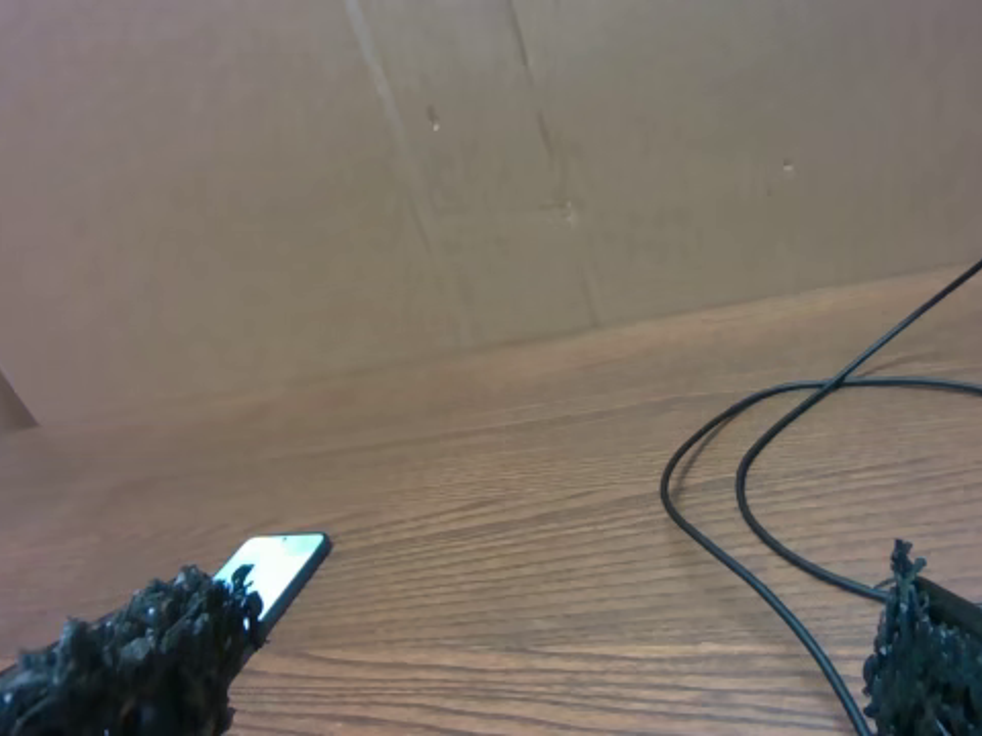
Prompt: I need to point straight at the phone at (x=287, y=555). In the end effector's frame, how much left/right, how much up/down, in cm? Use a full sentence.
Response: To center the phone at (x=287, y=555) on the tool axis, the gripper moves 18.9 centimetres left and 23.1 centimetres down.

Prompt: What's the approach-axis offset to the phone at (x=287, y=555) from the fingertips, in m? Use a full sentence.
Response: The approach-axis offset between the TCP and the phone at (x=287, y=555) is 0.279 metres.

